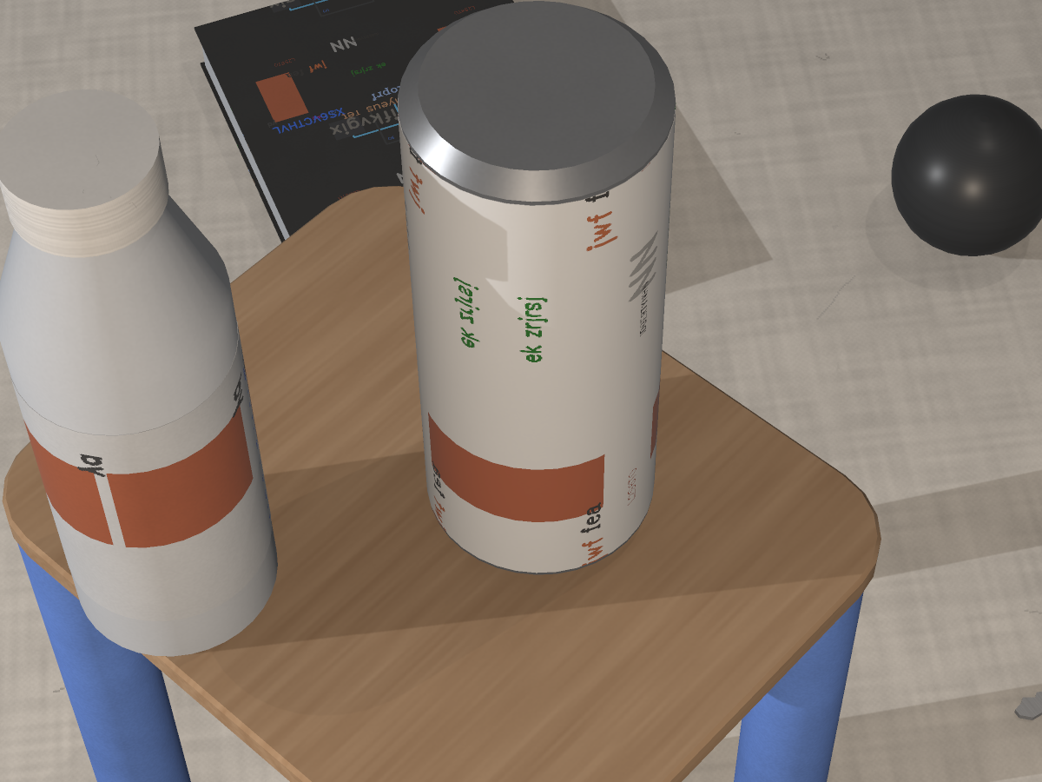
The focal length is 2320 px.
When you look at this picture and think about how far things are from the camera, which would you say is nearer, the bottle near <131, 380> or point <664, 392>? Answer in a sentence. Pretty sure it's the bottle near <131, 380>.
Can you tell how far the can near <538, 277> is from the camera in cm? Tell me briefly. 44.3 cm from the camera.
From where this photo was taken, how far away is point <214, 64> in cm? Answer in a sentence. That's 88.9 cm.
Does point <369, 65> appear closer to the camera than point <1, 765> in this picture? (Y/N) N
